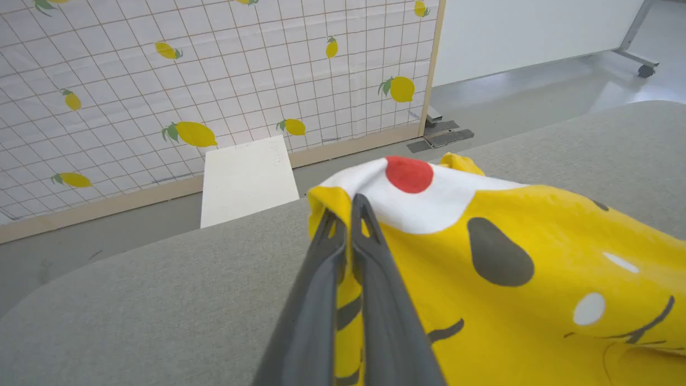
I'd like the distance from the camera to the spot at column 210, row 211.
24.0 inches
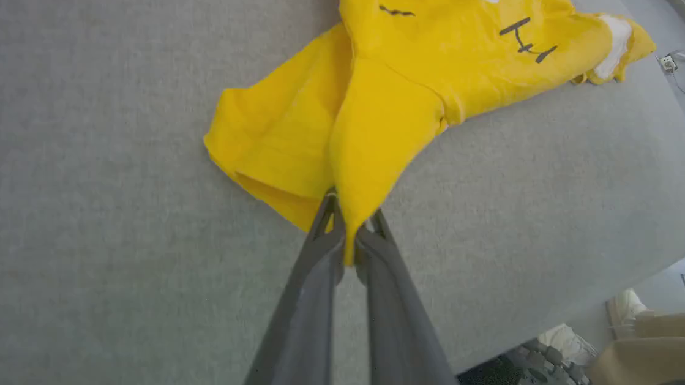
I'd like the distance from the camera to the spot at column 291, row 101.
5.8 inches
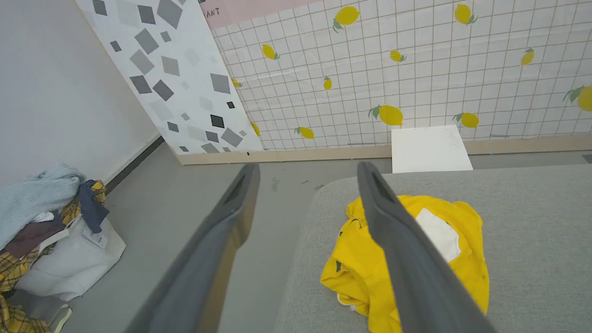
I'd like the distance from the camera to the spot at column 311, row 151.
43.8 inches
